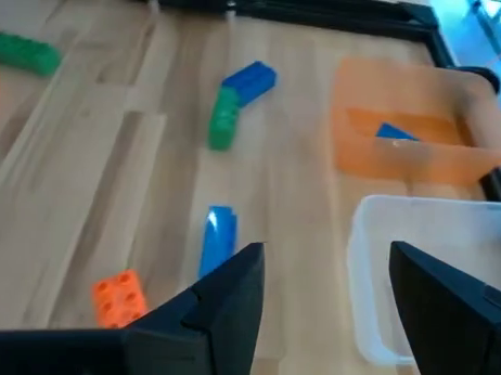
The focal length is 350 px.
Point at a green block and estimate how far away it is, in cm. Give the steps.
Location: (13, 50)
Edge pixels: (18, 67), (26, 38)
Apparent size = sqrt((26 - 18)**2 + (67 - 38)**2) = 30 px
Real size ~ 3.3 cm
Distance = focal length * real size / apparent size = 350 * 3.3 / 30 = 38.5 cm
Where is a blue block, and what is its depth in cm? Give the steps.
Location: (220, 222)
Edge pixels: (202, 240), (235, 245)
Apparent size = sqrt((235 - 202)**2 + (245 - 240)**2) = 33 px
Real size ~ 2.6 cm
Distance = focal length * real size / apparent size = 350 * 2.6 / 33 = 27.6 cm
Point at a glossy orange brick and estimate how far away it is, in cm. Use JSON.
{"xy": [116, 291], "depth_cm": 25.6}
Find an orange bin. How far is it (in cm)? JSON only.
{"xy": [435, 102], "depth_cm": 45.0}
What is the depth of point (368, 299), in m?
0.25
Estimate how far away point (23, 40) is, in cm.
38.2
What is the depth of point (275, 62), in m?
0.47
